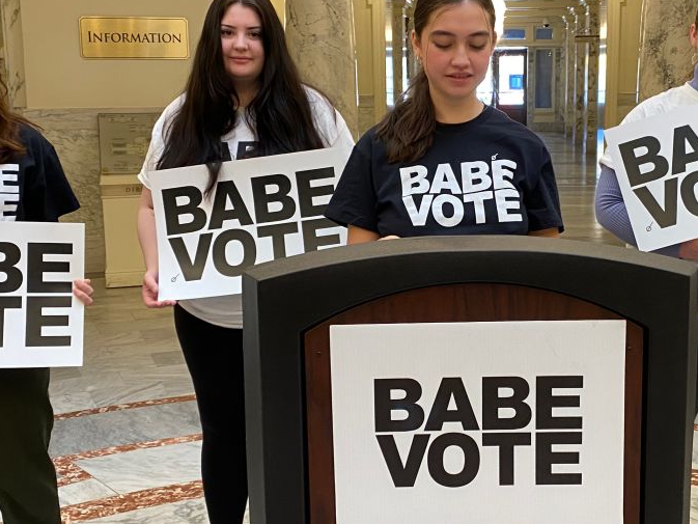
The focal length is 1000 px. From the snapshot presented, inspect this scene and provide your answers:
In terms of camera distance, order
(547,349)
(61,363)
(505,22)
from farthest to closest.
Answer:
(505,22) → (61,363) → (547,349)

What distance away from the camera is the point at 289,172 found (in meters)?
2.74

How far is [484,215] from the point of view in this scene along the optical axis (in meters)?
2.27

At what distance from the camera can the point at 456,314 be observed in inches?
45.7

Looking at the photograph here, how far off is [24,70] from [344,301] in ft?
26.9

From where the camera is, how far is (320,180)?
275 cm

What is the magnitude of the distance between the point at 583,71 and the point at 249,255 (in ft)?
95.0

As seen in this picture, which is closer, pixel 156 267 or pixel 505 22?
pixel 156 267

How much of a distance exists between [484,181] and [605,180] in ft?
1.92

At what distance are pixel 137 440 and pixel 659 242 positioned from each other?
3.08 m

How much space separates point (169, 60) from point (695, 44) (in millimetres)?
6633

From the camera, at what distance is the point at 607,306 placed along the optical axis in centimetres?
113

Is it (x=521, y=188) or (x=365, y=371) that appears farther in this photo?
(x=521, y=188)

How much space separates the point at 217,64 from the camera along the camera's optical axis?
8.93 feet

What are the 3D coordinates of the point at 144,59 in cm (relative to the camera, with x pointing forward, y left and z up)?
(865, 170, 170)

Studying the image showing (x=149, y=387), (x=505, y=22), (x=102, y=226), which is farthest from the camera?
(x=505, y=22)

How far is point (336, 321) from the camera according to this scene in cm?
117

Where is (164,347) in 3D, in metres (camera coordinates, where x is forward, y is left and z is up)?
(6.52, 1.17, -0.54)

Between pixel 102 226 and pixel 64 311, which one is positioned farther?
pixel 102 226

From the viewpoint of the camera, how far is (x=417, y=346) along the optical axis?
1171 mm

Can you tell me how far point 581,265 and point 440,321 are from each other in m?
0.18

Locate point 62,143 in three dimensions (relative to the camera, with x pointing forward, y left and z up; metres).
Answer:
(8.70, 2.38, 0.99)

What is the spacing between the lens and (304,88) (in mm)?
2862
